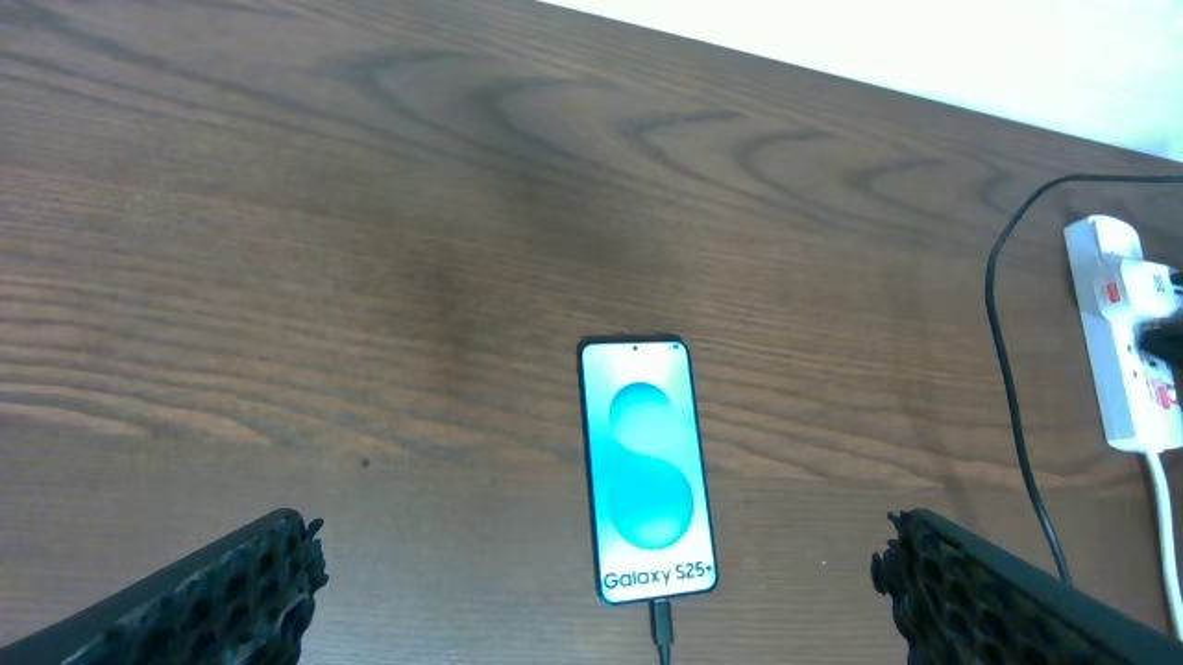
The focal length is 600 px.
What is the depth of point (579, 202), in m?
0.42
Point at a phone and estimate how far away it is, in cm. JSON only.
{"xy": [642, 442], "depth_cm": 37.4}
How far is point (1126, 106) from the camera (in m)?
0.56
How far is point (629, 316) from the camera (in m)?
0.41
